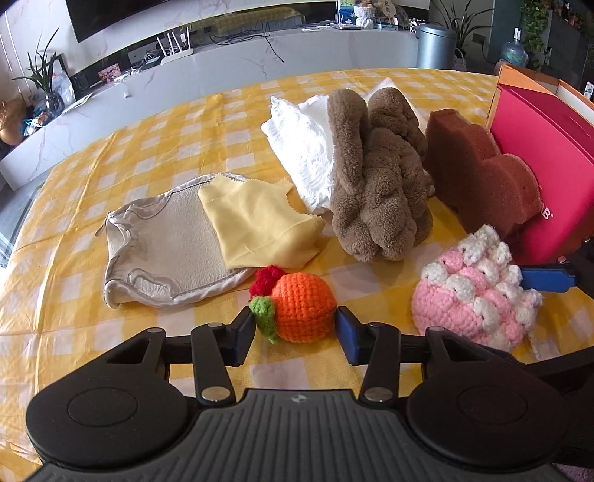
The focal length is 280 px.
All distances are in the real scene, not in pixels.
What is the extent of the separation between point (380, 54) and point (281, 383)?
6.148 feet

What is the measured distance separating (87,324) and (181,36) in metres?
1.755

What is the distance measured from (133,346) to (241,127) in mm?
316

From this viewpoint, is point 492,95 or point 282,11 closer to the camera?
point 492,95

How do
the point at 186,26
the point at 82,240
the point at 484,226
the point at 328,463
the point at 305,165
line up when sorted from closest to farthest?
1. the point at 328,463
2. the point at 484,226
3. the point at 305,165
4. the point at 82,240
5. the point at 186,26

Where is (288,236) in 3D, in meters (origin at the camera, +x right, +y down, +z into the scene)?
(-0.007, -0.008, 0.193)

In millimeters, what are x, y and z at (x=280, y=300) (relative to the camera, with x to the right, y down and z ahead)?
(-9, 27, 140)

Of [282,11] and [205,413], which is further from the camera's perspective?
[282,11]

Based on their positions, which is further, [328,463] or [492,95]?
[492,95]

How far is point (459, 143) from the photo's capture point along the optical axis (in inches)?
6.97

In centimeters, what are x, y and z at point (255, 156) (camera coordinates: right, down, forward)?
(-4.8, -10.0, 28.8)

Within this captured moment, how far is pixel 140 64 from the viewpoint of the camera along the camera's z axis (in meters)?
1.230

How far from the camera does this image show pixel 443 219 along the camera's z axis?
219mm

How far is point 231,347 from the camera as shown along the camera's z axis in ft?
0.330

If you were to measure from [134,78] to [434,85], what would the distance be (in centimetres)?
154.9

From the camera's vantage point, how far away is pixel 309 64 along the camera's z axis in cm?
137.7

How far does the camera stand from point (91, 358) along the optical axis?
0.162 metres

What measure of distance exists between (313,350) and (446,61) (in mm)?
1873

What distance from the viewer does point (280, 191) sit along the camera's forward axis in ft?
0.771

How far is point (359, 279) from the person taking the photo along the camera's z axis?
191 mm

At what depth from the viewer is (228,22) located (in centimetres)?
123.9

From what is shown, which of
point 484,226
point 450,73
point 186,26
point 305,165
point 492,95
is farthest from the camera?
point 186,26

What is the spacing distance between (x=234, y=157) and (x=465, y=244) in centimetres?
24.4
